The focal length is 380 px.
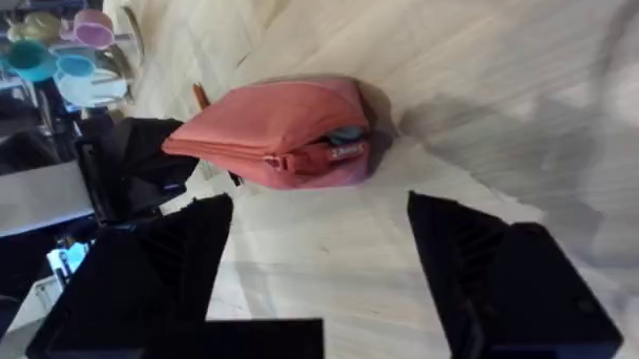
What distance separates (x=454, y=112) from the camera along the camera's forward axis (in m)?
0.225

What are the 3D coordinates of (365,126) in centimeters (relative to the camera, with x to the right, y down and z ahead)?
(3.0, -3.5, 25.5)

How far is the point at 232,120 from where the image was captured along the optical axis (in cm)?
29.0

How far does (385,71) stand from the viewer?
25.6 cm

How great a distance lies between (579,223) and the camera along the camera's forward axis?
0.191 meters

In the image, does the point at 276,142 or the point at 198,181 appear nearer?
the point at 276,142

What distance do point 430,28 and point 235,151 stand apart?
5.76 inches

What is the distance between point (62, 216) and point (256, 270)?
10.12 inches

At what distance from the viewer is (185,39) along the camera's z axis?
0.495 meters

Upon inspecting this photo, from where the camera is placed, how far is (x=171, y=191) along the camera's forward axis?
39.4 cm

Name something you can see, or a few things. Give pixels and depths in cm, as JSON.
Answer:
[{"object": "bag", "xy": [276, 123], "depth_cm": 25.2}]

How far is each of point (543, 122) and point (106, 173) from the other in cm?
39.4

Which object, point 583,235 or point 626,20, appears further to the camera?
point 583,235

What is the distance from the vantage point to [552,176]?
0.637ft

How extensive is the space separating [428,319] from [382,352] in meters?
0.090

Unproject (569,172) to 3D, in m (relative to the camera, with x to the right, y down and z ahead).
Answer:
(0.121, -0.003, 0.187)

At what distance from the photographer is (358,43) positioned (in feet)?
0.872

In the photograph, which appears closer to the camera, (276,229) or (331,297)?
(331,297)
